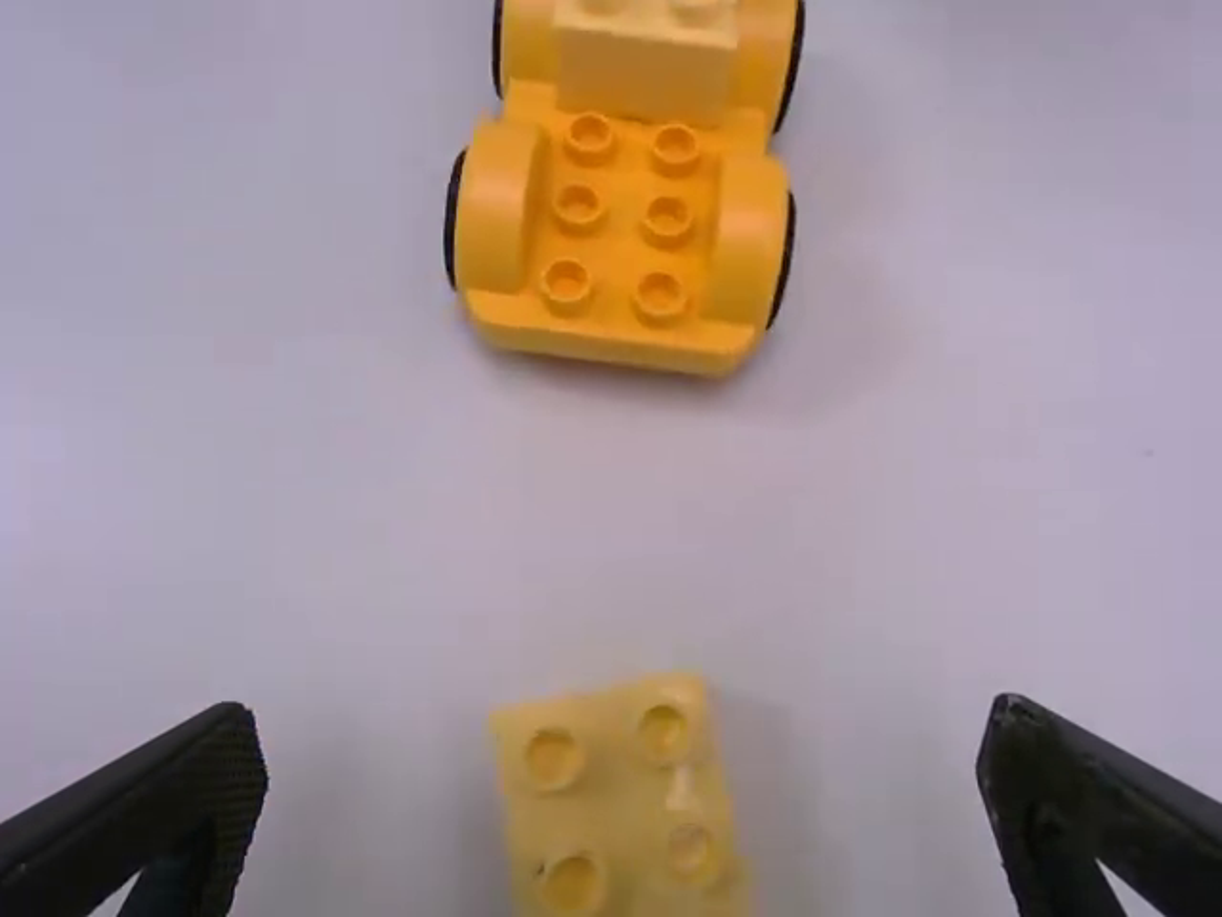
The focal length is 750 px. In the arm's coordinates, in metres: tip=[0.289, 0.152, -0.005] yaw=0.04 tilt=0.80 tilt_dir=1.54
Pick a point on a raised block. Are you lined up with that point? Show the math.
Raised block: pixel (650, 65)
Where the gripper would land if lowered straight down: (612, 741)
Offset right in the image ≈ 0.007 m
Offset up in the image ≈ 0.112 m
Image right, in the arm's axes = (cos(yaw), sin(yaw)) = (cos(0.04), sin(0.04)) = (0.999, 0.040)
Image up, in the arm's axes = (-sin(yaw), cos(yaw)) = (-0.040, 0.999)
Move = offset right × image right + offset up × image up = 0.007 × (0.999, 0.040) + 0.112 × (-0.040, 0.999) = (0.003, 0.112) m
Goal = tip + move = (0.289, 0.152) + (0.003, 0.112) = (0.292, 0.264) m
Distance to move = √(0.003² + 0.112²) = 0.112 m
Lined up (within 0.02 m)? 0.112 ≥ 0.02, so no
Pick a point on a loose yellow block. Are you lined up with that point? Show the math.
Loose yellow block: pixel (621, 805)
Where the gripper would land if lowered straight down: (612, 741)
Offset right in the image ≈ 0.002 m
Offset up in the image ≈ -0.009 m
Image right, in the arm's axes = (cos(yaw), sin(yaw)) = (cos(0.04), sin(0.04)) = (0.999, 0.040)
Image up, in the arm's axes = (-sin(yaw), cos(yaw)) = (-0.040, 0.999)
Move = offset right × image right + offset up × image up = 0.002 × (0.999, 0.040) + (-0.009) × (-0.040, 0.999) = (0.002, -0.009) m
Goal = tip + move = (0.289, 0.152) + (0.002, -0.009) = (0.291, 0.143) m
Distance to move = √(0.002² + (-0.009)²) = 0.009 m
Lined up (within 0.02 m)? 0.009 < 0.02, so yes
